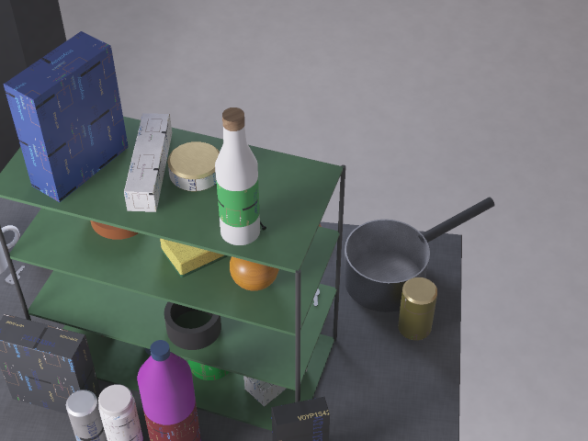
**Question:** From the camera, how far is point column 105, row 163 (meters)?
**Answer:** Roughly 1.57 meters

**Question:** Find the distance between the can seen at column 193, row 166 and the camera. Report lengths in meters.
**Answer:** Roughly 1.52 meters

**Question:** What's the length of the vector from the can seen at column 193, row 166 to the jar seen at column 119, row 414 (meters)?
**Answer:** Roughly 0.45 meters

